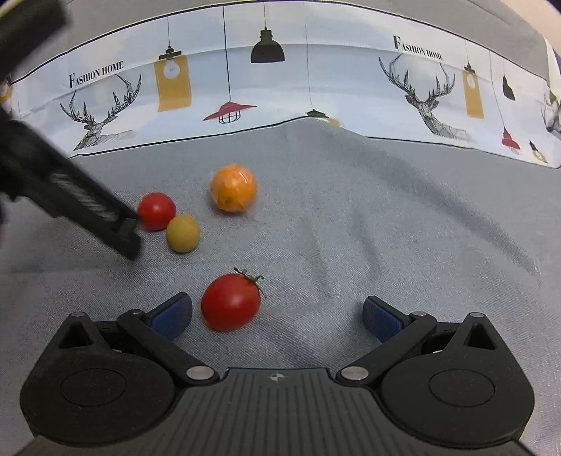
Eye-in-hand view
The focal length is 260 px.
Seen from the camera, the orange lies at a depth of 0.190 m.
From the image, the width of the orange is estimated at 0.037 m.
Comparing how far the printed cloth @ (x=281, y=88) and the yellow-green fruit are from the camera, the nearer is the yellow-green fruit.
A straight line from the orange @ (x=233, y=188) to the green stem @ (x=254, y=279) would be 0.081 m long.
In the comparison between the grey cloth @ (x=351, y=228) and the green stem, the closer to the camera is the green stem.
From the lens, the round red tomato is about 0.180 m away.
